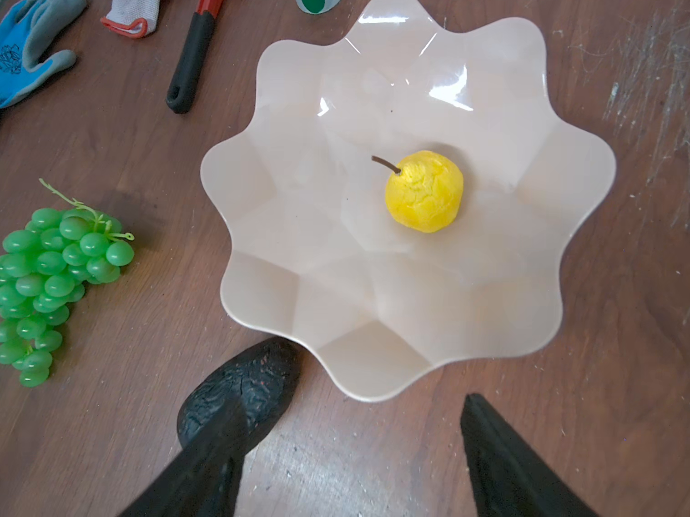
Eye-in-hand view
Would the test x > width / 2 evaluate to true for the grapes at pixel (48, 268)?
No

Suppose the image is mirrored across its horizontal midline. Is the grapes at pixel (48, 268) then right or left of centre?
Left

